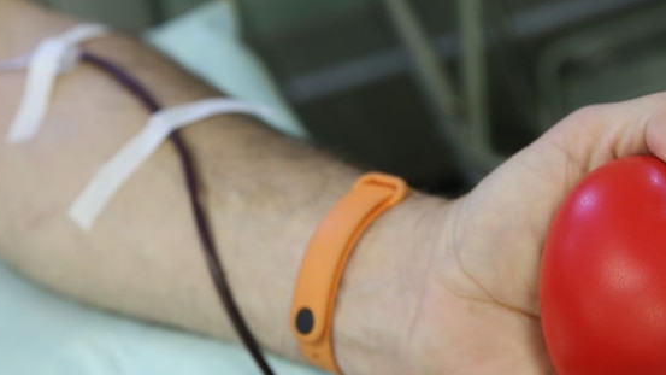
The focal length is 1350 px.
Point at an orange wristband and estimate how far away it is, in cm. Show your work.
Position in the image: (334, 262)
Opposite edges: (302, 351), (372, 173)
Apparent size = sqrt((372 - 302)**2 + (351 - 173)**2) = 191 px
True size ~ 6.6 cm
Distance from the camera = focal length * true size / apparent size = 1350 * 6.6 / 191 = 46.6 cm
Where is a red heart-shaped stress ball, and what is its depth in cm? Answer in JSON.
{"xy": [641, 283], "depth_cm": 36.0}
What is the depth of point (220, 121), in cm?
53.5
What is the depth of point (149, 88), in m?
0.547
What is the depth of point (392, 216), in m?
0.466
